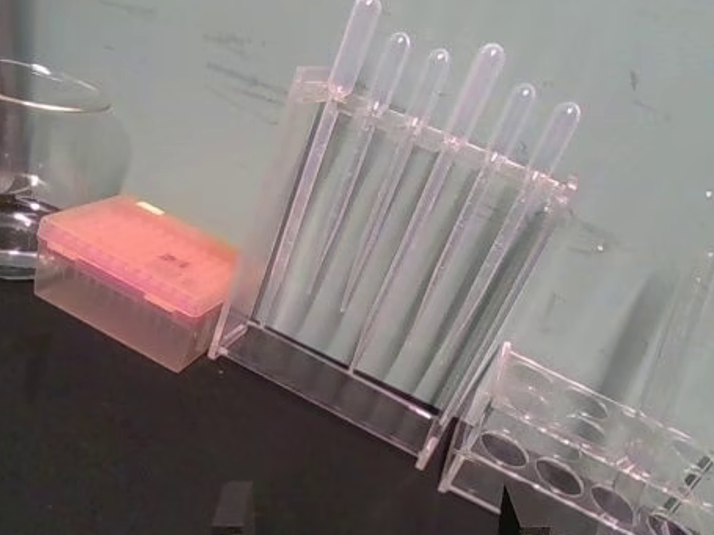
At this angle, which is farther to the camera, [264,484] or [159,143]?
[159,143]

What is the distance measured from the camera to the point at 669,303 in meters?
0.370

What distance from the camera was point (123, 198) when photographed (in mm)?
428

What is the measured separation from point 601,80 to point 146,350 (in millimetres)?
304

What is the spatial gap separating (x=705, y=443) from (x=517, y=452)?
128 millimetres

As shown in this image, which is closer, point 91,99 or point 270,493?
point 270,493

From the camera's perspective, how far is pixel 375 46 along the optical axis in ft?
1.226

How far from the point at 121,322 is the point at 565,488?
0.922 feet

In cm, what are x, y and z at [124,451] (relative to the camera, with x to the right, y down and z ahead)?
(-11.6, 9.1, 30.0)

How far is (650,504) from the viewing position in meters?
0.379

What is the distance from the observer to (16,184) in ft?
1.199

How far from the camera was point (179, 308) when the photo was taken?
35.2 cm

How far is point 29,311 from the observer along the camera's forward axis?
1.215 feet

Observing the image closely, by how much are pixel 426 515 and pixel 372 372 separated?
0.412 ft

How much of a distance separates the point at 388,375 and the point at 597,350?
0.140 m

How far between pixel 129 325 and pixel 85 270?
0.042 metres

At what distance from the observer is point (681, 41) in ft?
1.080

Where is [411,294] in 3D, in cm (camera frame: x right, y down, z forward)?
(3.7, 1.8, 41.5)

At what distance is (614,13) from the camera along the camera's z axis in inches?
13.18

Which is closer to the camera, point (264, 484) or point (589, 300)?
point (264, 484)

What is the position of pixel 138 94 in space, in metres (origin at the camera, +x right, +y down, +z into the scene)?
(-0.151, -0.119, 0.431)
